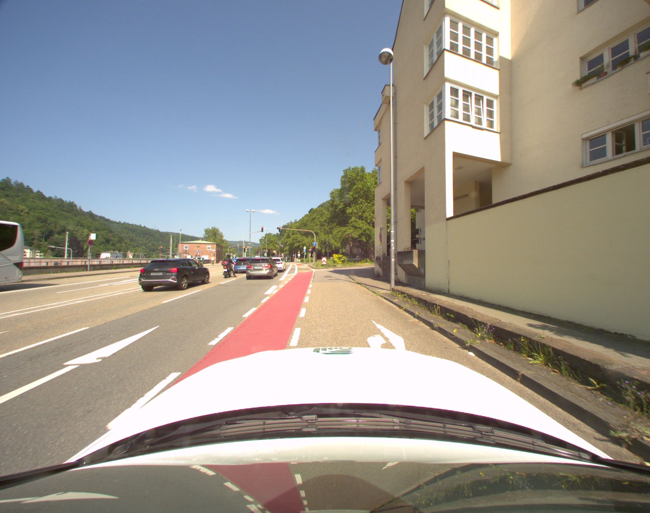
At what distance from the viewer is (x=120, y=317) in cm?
618

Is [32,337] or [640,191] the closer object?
[640,191]

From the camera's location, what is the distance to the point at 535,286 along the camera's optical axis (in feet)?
18.7

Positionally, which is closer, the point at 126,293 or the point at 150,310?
the point at 150,310

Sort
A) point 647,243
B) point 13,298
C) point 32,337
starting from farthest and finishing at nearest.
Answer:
point 13,298 > point 32,337 > point 647,243

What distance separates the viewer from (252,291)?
10909mm

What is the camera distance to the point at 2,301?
936 cm

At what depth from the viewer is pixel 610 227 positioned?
171 inches

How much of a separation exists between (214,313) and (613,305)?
8.54m

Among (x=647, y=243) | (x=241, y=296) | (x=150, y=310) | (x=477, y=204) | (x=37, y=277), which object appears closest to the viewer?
(x=647, y=243)

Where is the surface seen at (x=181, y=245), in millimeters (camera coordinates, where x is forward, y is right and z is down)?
(76644, -46713, -2864)

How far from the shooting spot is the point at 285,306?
24.4 ft

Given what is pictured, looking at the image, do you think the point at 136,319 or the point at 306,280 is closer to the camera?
the point at 136,319

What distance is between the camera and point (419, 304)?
22.7 ft

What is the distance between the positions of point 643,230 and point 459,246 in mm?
4518

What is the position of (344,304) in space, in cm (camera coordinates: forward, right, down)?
(755, 45, 152)

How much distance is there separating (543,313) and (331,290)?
7.06m

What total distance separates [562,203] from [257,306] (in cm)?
797

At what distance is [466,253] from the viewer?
26.4ft

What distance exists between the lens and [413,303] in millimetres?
7208

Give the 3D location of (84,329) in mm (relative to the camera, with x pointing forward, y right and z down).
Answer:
(5298, -5347, 1590)

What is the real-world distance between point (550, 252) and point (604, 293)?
1225 millimetres

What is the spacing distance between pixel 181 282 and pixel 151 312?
4917 millimetres
